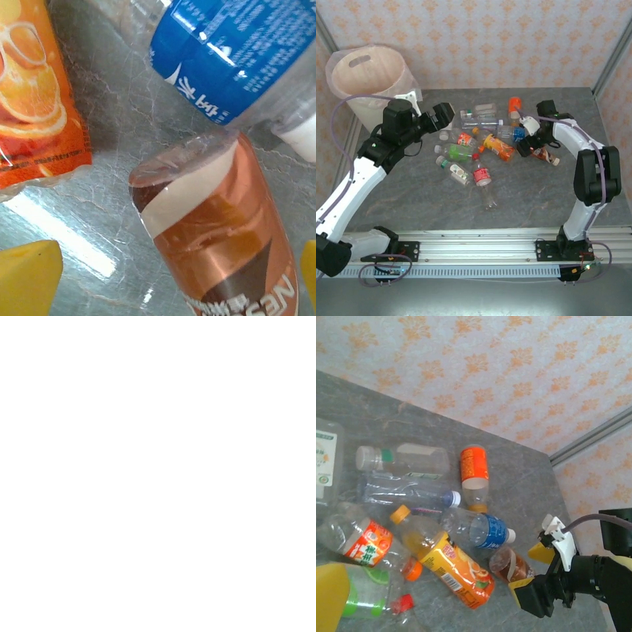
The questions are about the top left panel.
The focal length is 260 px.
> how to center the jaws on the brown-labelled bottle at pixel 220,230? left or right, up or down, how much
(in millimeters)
I'd say 14 mm to the right and 8 mm up.
